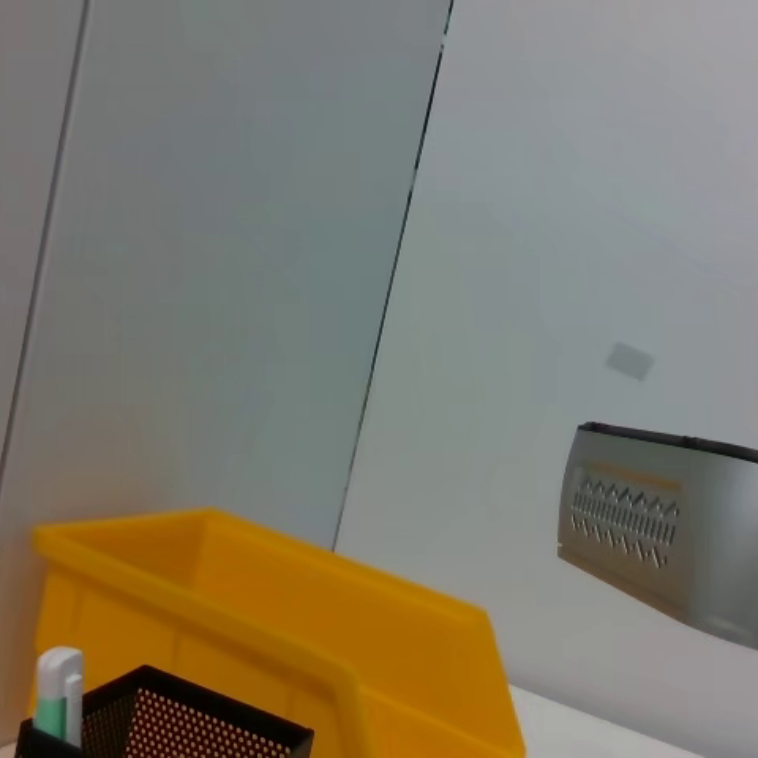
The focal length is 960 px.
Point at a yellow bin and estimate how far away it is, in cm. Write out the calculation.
Location: (395, 659)
Edges: (48, 567), (512, 709)
Apparent size = √((512 - 48)² + (709 - 567)²) = 485 px
Physical size ≈ 23.6 cm
Distance = focal length × physical size / apparent size = 960 × 23.6 / 485 = 46.7 cm
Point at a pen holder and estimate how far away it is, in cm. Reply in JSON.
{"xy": [149, 714], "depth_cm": 35.9}
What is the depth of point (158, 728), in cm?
35.8
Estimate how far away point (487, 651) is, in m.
0.482
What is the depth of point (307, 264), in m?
0.670
